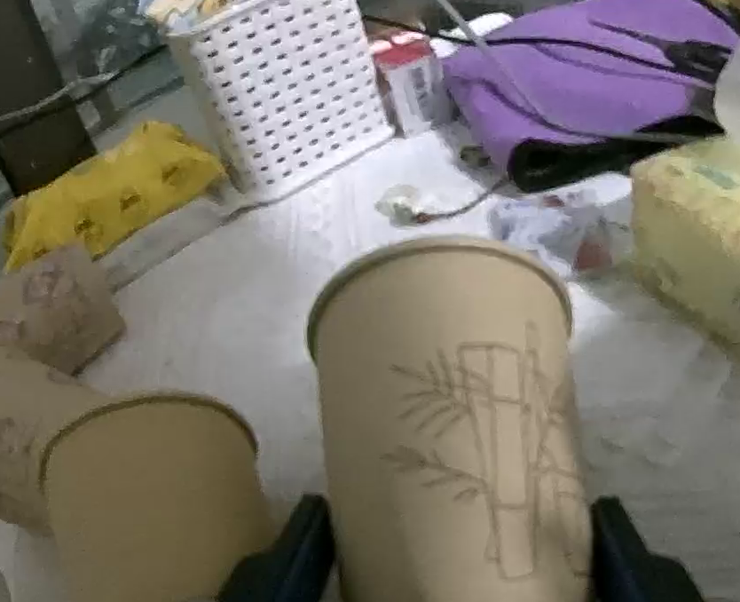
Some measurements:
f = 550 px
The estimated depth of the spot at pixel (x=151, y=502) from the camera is 10.9 centimetres.
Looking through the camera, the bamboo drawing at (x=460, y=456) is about 9.1 centimetres away.
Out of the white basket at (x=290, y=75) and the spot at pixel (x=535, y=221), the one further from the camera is the white basket at (x=290, y=75).
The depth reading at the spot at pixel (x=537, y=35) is 29.8 centimetres.
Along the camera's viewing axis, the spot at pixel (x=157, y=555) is 10.1 centimetres out.
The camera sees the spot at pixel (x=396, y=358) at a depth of 10.5 centimetres.
